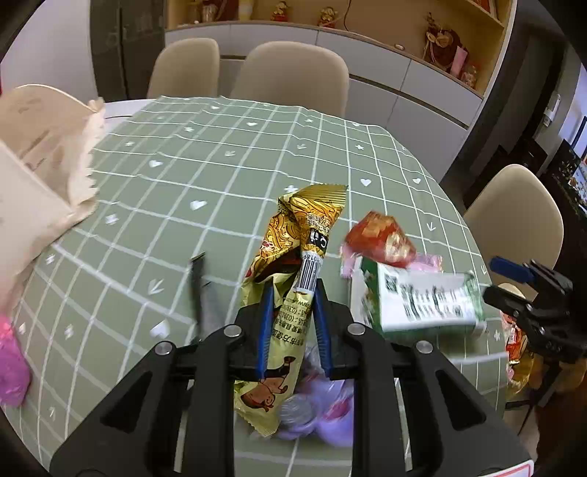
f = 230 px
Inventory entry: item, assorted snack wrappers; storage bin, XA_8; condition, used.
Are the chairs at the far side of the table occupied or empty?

Empty

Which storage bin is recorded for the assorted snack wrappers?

The storage bin recorded for the assorted snack wrappers is XA_8.

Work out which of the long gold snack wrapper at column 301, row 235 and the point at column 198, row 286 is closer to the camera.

The long gold snack wrapper.

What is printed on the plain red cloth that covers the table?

The cloth on the table is not plain red; it is green with a pale checked pattern and small floral motifs.

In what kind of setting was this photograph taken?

An indoor dining area

